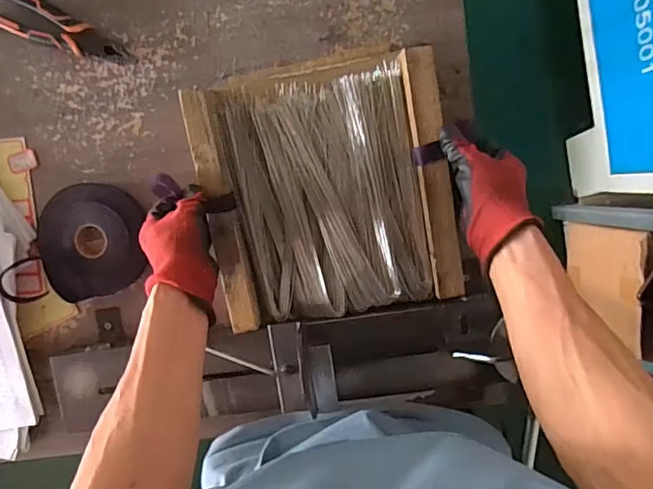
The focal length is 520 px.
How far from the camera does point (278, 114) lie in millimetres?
572

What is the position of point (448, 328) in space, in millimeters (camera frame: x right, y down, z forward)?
(138, 96, 593)

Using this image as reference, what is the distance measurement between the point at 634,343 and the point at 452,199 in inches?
23.38

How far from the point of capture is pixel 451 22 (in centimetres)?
59.8

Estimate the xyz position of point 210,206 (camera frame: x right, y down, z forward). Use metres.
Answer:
(-0.128, -0.041, 0.561)

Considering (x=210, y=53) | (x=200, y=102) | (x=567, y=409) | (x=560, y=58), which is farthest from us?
(x=560, y=58)

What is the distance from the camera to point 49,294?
64.8 centimetres

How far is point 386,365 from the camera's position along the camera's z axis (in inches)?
25.73

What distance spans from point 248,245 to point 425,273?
0.690 feet

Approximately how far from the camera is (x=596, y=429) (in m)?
0.373

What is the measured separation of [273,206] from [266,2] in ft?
0.780

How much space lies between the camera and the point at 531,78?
1.298m

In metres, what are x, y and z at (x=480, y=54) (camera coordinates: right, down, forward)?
(0.393, -0.486, 1.354)

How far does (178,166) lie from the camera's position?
628 mm

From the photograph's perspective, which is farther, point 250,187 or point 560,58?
point 560,58

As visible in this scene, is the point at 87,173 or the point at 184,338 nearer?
the point at 184,338

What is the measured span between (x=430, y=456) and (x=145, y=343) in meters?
0.248

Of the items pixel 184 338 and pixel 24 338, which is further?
pixel 24 338

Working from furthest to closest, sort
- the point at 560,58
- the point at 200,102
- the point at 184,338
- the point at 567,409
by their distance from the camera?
the point at 560,58 > the point at 200,102 > the point at 184,338 > the point at 567,409

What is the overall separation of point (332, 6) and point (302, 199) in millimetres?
226

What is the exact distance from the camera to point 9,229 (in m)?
0.615

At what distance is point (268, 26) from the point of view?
608mm

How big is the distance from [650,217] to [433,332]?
0.564m
